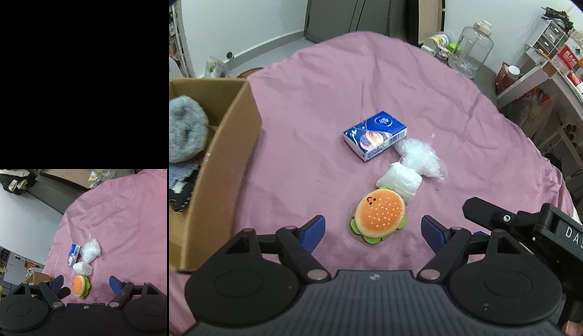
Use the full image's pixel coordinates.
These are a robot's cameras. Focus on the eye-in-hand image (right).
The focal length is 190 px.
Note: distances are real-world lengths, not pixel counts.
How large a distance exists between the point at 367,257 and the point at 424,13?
2.500ft

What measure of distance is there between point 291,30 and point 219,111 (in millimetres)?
1363

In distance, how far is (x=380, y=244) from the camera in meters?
0.20

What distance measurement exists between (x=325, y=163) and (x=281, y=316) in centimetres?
20.7

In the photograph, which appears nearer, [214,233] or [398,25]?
[214,233]

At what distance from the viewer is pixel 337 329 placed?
0.04 m

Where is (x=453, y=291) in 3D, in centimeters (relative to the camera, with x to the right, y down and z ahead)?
(2.5, 3.8, 4.9)

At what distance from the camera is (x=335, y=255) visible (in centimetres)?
18.7

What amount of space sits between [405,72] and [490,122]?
0.23 meters

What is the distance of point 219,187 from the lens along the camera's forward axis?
134 millimetres

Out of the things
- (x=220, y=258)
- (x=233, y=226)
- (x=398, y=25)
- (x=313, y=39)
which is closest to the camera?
(x=220, y=258)

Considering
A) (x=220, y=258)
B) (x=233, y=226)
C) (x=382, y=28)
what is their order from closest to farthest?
(x=220, y=258) → (x=233, y=226) → (x=382, y=28)

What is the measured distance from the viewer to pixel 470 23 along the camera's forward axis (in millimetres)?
618

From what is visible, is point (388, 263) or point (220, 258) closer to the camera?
point (220, 258)

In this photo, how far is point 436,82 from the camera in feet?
1.26

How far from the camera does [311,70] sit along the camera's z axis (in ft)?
1.02

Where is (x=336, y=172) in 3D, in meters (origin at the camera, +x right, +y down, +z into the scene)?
(-0.045, 0.000, 0.232)

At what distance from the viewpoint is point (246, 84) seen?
0.498ft

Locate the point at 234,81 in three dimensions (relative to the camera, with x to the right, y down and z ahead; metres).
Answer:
(-0.147, -0.097, 0.148)

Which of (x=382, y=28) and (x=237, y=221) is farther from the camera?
(x=382, y=28)

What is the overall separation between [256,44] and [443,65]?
1213 millimetres

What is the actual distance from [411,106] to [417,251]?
23.8 cm

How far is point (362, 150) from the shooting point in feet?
0.75
